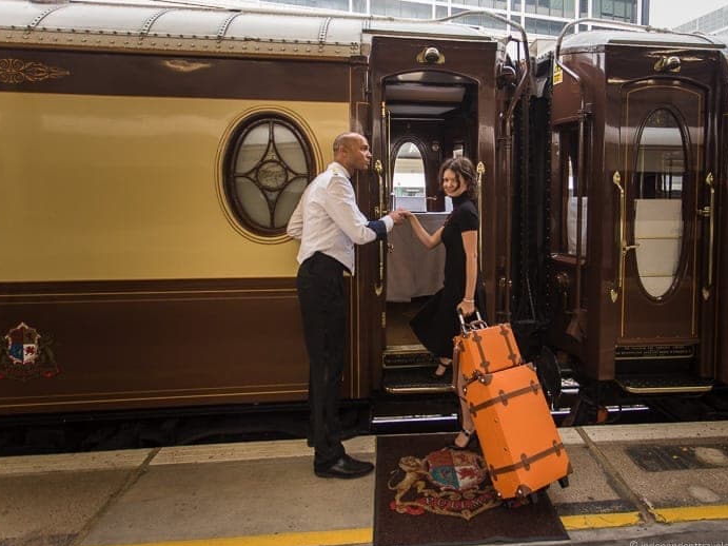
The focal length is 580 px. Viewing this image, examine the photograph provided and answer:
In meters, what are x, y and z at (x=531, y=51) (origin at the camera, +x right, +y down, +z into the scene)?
(1.44, -1.90, 5.07)

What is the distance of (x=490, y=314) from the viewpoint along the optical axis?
4.16m

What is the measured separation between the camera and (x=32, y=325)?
3621 millimetres

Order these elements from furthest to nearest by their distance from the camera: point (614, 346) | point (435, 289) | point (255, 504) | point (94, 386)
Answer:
1. point (435, 289)
2. point (614, 346)
3. point (94, 386)
4. point (255, 504)

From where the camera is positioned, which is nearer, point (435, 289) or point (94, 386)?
point (94, 386)

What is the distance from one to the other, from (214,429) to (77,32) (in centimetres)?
276

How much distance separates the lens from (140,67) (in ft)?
12.0

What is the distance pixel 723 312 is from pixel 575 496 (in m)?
2.14

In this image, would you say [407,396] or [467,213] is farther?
[407,396]

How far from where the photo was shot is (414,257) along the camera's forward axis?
19.2 feet

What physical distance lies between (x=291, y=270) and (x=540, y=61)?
2.88 meters

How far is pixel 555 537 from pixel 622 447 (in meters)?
1.24

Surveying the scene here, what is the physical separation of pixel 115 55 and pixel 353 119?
1552 millimetres

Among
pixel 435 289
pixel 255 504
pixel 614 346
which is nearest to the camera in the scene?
pixel 255 504

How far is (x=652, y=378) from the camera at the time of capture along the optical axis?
15.0 feet

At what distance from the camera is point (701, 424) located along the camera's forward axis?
4.32m

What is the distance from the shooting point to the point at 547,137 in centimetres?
508

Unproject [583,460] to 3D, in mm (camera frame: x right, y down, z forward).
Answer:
(1366, 1168, 3698)

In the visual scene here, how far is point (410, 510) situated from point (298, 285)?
4.56ft

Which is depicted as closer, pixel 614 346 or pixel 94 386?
pixel 94 386

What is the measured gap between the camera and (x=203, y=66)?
3.70 m

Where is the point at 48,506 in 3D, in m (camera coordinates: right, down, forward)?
(-1.72, 1.27, 3.12)

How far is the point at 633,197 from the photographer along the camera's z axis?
14.5 feet
